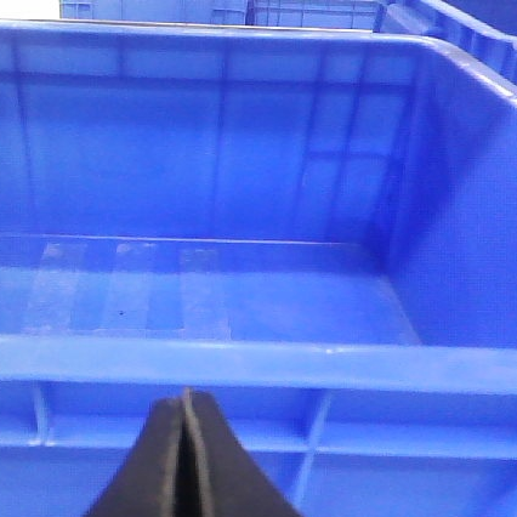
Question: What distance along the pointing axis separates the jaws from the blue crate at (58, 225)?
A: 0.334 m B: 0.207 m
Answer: A

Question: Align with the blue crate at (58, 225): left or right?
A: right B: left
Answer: B

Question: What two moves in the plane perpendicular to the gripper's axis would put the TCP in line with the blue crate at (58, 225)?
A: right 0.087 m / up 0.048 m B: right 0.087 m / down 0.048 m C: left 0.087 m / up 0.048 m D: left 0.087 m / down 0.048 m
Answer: D

